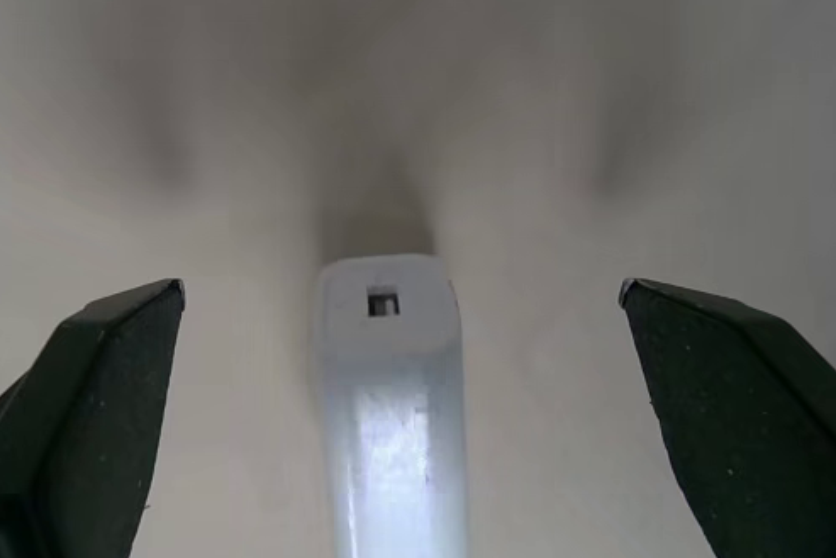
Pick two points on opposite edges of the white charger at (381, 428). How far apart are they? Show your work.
Actual size ≈ 2.2 cm
Endpoints: (323, 431), (463, 425)
Size in pixels = √((463 − 323)² + (431 − 425)²) = 140 px
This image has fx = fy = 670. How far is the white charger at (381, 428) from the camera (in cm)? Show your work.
Depth = focal length × actual size ÷ size in pixels = 670 × 2.2 ÷ 140 = 10.5 cm
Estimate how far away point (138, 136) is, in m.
0.12
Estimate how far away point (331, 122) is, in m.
0.12
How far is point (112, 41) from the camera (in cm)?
11.4
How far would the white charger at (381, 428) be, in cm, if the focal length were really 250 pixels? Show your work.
Depth = focal length × actual size ÷ size in pixels = 250 × 2.2 ÷ 140 = 3.9 cm
